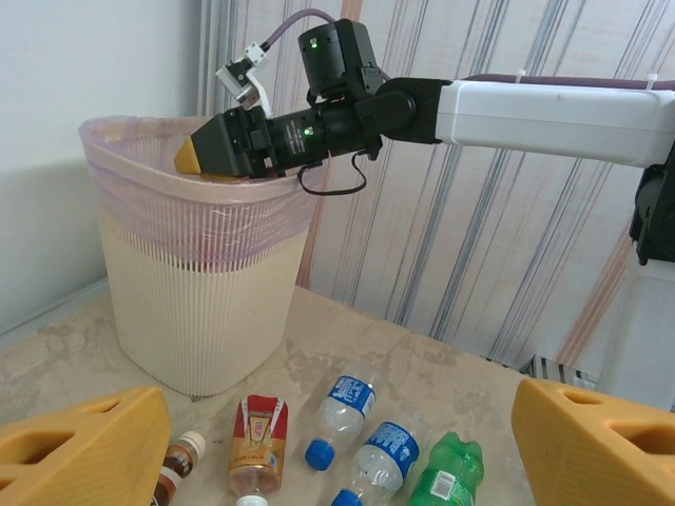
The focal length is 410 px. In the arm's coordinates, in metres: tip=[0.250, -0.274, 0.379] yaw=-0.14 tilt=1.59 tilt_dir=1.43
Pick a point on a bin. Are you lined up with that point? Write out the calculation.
Bin: at (203, 253)
Spot straight below the gripper: below the picture
Error right in the picture ≈ -0.116 m
Error up in the picture ≈ 0.309 m
Picture right, in the arm's axes = (cos(yaw), sin(yaw)) = (cos(-0.14), sin(-0.14)) = (0.990, -0.140)
Picture up, in the arm's axes = (-sin(yaw), cos(yaw)) = (0.140, 0.990)
Move = error right × picture right + error up × picture up = -0.116 × (0.990, -0.140) + 0.309 × (0.140, 0.990) = (-0.072, 0.322) m
Goal = tip + move = (0.250, -0.274) + (-0.072, 0.322) = (0.178, 0.048) m
Distance to move = √((-0.072)² + 0.322²) = 0.330 m
Lined up (within 0.02 m)? 0.330 ≥ 0.02, so no
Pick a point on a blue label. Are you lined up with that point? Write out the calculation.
Blue label: at (390, 438)
Spot straight below the gripper: below the picture
Error right in the picture ≈ 0.114 m
Error up in the picture ≈ 0.258 m
Picture right, in the arm's axes = (cos(yaw), sin(yaw)) = (cos(-0.14), sin(-0.14)) = (0.990, -0.140)
Picture up, in the arm's axes = (-sin(yaw), cos(yaw)) = (0.140, 0.990)
Move = error right × picture right + error up × picture up = 0.114 × (0.990, -0.140) + 0.258 × (0.140, 0.990) = (0.149, 0.239) m
Goal = tip + move = (0.250, -0.274) + (0.149, 0.239) = (0.399, -0.035) m
Distance to move = √(0.149² + 0.239²) = 0.282 m
Lined up (within 0.02 m)? 0.282 ≥ 0.02, so no
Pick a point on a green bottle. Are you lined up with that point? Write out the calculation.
Green bottle: at (450, 479)
Spot straight below the gripper: below the picture
Error right in the picture ≈ 0.171 m
Error up in the picture ≈ 0.212 m
Picture right, in the arm's axes = (cos(yaw), sin(yaw)) = (cos(-0.14), sin(-0.14)) = (0.990, -0.140)
Picture up, in the arm's axes = (-sin(yaw), cos(yaw)) = (0.140, 0.990)
Move = error right × picture right + error up × picture up = 0.171 × (0.990, -0.140) + 0.212 × (0.140, 0.990) = (0.199, 0.186) m
Goal = tip + move = (0.250, -0.274) + (0.199, 0.186) = (0.449, -0.088) m
Distance to move = √(0.199² + 0.186²) = 0.272 m
Lined up (within 0.02 m)? 0.272 ≥ 0.02, so no
